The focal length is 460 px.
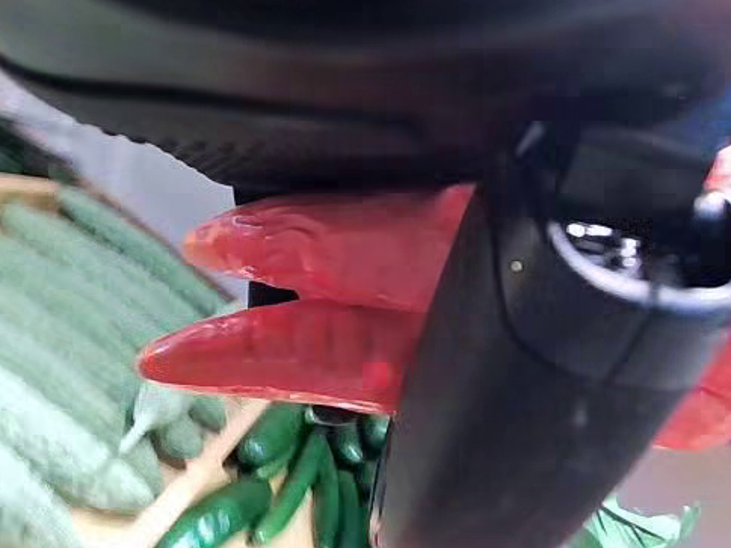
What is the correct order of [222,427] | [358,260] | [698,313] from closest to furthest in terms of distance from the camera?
1. [698,313]
2. [358,260]
3. [222,427]

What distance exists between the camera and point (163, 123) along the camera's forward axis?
57 millimetres

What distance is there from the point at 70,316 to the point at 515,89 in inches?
18.83

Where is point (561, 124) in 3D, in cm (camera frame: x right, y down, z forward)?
(2.1, -1.6, 4.9)

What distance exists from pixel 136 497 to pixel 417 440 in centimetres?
33.1

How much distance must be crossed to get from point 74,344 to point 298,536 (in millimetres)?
265

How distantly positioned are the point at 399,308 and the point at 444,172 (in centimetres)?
2.5

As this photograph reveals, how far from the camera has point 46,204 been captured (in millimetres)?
598

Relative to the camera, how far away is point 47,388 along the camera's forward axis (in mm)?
337

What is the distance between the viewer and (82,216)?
0.59 meters

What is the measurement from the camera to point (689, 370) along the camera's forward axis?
1.87 inches

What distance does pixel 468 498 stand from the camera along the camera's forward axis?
2.45 inches

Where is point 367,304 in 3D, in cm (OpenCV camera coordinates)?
(0.0, 0.5, 8.2)

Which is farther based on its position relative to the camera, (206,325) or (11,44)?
(206,325)

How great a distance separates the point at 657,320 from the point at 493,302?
0.02 m

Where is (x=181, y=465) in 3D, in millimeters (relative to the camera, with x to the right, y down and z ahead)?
(-151, 158, 375)

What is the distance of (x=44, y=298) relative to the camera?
0.43 m

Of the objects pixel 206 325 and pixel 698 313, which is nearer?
pixel 698 313

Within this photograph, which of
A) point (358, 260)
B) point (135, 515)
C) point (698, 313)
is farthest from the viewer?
point (135, 515)

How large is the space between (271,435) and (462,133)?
450 mm

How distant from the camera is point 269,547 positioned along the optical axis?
393 millimetres

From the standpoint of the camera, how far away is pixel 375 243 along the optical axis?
0.262 ft

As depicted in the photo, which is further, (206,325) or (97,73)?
(206,325)
